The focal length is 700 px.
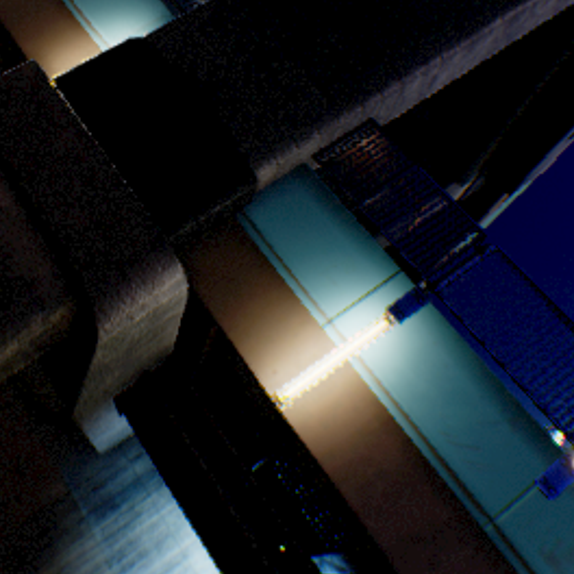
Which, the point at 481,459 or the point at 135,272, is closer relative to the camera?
the point at 135,272

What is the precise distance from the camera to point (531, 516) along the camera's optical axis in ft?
31.6

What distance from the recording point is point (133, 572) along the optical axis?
662 inches

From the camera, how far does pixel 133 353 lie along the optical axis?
35.7 feet

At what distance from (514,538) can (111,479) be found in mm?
10366

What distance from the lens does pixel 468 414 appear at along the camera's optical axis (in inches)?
389

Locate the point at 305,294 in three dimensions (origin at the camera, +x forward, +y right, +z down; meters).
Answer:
(10.06, 0.19, 0.04)

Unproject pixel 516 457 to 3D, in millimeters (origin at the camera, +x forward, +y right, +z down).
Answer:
(9828, 2607, 1903)

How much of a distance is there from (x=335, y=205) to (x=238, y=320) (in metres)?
2.27

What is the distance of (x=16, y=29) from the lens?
10702mm

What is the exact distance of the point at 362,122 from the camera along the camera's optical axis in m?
10.9

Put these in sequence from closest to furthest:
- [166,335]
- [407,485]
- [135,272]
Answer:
[135,272] < [407,485] < [166,335]

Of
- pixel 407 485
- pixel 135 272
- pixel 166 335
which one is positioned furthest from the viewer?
pixel 166 335

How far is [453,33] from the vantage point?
36.3 feet

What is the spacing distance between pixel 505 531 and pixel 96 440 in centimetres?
862

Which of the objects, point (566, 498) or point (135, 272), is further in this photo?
point (566, 498)

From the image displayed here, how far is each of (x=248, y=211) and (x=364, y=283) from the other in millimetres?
1845

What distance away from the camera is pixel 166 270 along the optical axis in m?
9.12

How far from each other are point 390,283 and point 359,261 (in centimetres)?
48

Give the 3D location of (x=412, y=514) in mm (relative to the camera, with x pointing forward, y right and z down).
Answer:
(9439, 1326, 2533)

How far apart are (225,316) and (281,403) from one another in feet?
4.27

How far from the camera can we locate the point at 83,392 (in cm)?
1089
